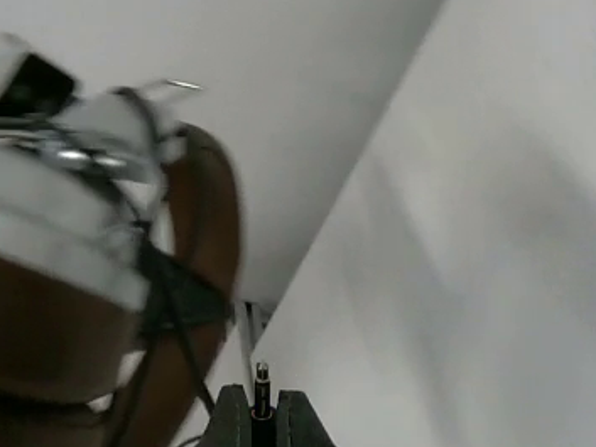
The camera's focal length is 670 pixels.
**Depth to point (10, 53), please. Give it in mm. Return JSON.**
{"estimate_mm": 335}

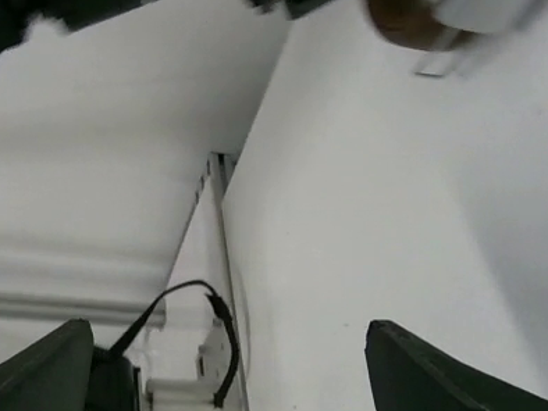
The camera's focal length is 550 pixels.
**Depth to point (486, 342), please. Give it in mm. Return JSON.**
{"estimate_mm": 242}

